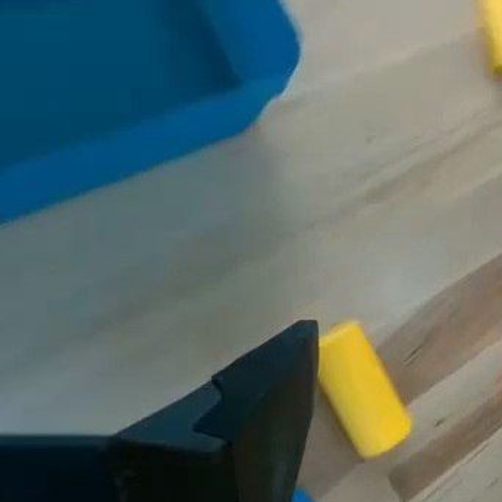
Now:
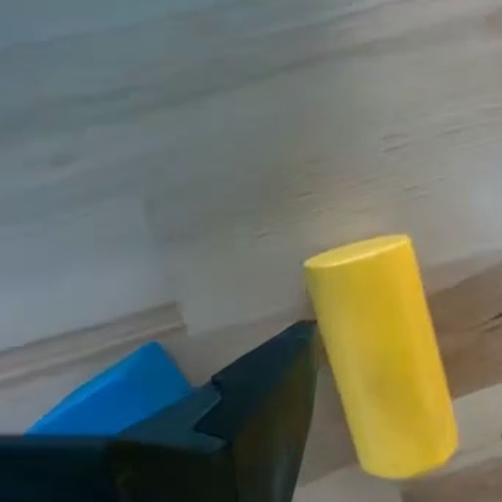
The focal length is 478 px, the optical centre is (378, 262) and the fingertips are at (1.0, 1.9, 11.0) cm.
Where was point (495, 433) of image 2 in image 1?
[432, 422]
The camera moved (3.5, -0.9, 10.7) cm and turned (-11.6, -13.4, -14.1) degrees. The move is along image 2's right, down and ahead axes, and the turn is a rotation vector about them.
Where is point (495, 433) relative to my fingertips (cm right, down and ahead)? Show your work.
In image 1: (432, 422)
Lens distortion: small
Corrected for the turn = (432, 422) rotated by (11.6, 13.4, 14.1) degrees = (514, 347)
Disparity in y = 347 - 433 = -86 px
Pixels from centre = 347 - 262 = 85 px
Depth = (focal length * move down - pixels from centre * move ahead) / disparity = (478 * (-0.9) - 85 * 10.7) / (-86) = (-430.2 - 909.5) / (-86) = -1339.7 / (-86) = 15.6 cm
Right of the camera = (x - centre x) * depth / focal length = (495 - 378) * 15.6 / 478 = 3.8 cm
Down from the camera = (y - centre y) * depth / focal length = (433 - 262) * 15.6 / 478 = 5.6 cm
Offset = (right, down, depth) - fingertips = (3.8, 5.6, 15.6) - (1.0, 1.9, 11.0) = (2.8, 3.7, 4.6) cm
Would the fingertips close on that exact spot? no
